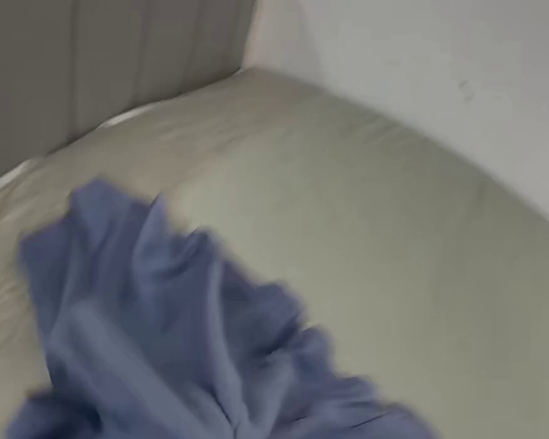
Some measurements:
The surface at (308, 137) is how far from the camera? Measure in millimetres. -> Somewhere near 657 mm.
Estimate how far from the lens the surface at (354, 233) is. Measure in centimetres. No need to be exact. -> Around 46 cm.
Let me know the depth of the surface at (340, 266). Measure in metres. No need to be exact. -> It's 0.40 m away.
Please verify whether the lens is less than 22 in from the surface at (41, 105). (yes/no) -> Yes
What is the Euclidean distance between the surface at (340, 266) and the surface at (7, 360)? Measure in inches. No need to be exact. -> It comes to 14 in.
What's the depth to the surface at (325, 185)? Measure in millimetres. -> 531 mm.
